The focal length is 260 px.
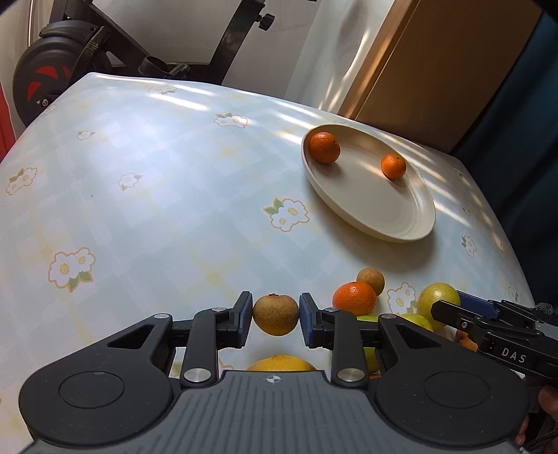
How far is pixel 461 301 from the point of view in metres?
0.211

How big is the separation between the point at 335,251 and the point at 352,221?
0.034 m

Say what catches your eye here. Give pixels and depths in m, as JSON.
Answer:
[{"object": "small brown round fruit", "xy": [276, 315], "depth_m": 0.141}]

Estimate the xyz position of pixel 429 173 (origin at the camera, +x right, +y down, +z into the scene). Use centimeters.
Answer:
(29.3, -11.8, 41.7)

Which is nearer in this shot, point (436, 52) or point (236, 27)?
point (436, 52)

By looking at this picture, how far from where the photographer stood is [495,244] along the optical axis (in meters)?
0.370

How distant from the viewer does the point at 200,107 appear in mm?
327

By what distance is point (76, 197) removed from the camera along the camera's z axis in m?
0.197

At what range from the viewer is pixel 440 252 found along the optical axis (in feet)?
0.979

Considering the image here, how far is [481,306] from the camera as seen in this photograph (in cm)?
19.3

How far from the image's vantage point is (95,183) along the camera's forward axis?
0.694ft

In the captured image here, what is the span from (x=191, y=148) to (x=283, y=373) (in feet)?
0.879

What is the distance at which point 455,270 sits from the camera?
28.9 cm

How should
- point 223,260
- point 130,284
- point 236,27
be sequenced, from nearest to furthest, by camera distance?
point 130,284 < point 223,260 < point 236,27

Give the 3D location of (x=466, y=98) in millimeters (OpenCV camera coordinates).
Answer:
(436, -312, 409)

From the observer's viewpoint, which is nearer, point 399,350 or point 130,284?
point 399,350

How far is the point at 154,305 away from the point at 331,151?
0.821 feet

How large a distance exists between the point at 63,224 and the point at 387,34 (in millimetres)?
561
